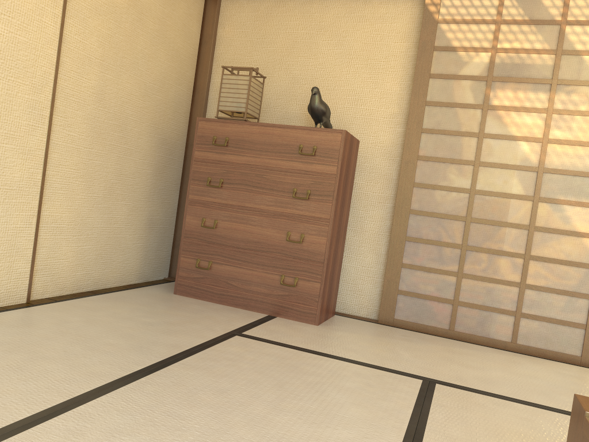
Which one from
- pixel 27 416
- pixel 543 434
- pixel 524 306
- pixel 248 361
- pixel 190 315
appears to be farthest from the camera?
pixel 524 306

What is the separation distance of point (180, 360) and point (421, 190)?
198 cm

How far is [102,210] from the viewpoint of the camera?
3.21 metres

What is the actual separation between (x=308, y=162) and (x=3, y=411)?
2.10 m

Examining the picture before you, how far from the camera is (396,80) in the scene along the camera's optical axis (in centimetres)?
353

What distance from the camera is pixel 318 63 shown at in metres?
3.72

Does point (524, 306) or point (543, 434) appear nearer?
point (543, 434)

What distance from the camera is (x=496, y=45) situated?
322 centimetres

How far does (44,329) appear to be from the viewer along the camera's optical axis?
2279 millimetres

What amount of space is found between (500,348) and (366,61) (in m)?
2.11

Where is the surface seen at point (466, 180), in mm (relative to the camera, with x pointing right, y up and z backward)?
(1104, 261, -3278)

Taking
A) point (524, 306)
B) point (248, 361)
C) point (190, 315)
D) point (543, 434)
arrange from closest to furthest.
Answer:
1. point (543, 434)
2. point (248, 361)
3. point (190, 315)
4. point (524, 306)

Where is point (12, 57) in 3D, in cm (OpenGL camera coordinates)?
(-135, 78, -244)

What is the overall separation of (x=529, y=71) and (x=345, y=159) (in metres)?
1.27

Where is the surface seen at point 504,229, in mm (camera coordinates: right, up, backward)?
(1318, -56, -3198)

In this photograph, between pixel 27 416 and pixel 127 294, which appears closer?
pixel 27 416

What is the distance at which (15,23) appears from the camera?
2426mm

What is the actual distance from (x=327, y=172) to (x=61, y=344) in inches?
67.3

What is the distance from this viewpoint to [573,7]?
3090 millimetres

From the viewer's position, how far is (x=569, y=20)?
309 centimetres

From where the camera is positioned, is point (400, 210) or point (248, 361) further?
point (400, 210)

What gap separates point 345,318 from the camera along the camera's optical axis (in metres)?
3.41

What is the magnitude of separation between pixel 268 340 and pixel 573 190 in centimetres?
203
